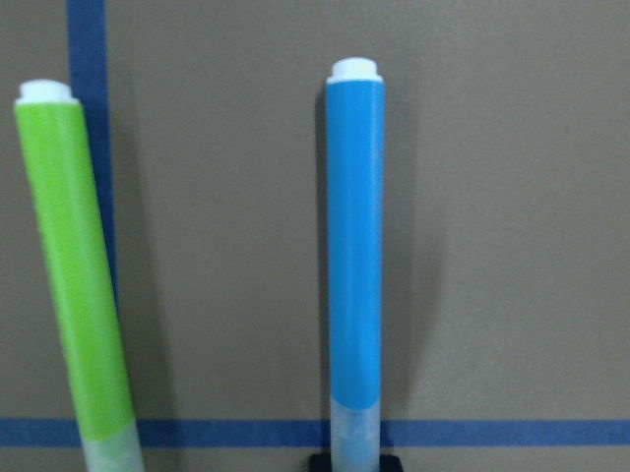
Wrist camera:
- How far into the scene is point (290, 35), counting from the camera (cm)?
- about 12.7 centimetres
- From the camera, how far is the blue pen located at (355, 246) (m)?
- about 0.122 metres
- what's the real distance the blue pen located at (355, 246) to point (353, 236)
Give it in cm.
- about 0.3 centimetres
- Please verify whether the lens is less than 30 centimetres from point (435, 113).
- yes
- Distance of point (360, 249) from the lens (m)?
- about 0.122 metres
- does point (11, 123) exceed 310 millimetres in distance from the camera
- no
